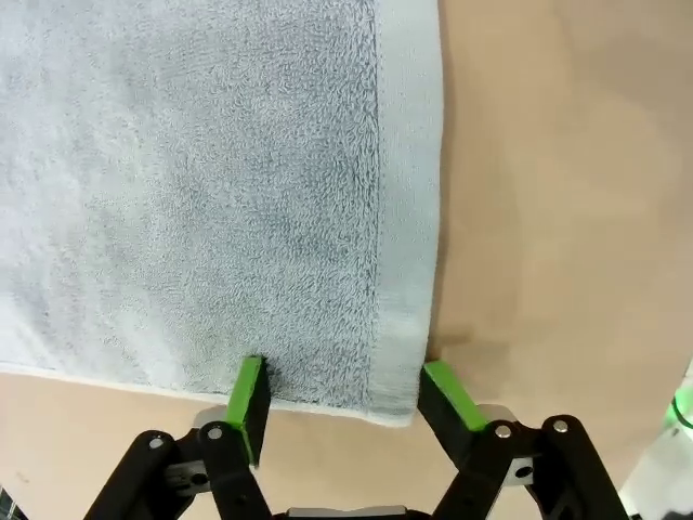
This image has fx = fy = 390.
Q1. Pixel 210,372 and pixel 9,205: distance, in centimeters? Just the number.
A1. 12.8

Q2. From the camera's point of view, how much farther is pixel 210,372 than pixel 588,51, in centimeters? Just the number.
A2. 6.0

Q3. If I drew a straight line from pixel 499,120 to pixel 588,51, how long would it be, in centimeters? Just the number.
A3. 4.1

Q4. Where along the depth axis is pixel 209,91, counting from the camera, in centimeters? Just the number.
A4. 11.3

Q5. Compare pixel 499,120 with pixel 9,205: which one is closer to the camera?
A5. pixel 499,120

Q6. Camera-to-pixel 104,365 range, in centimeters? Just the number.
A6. 16.3

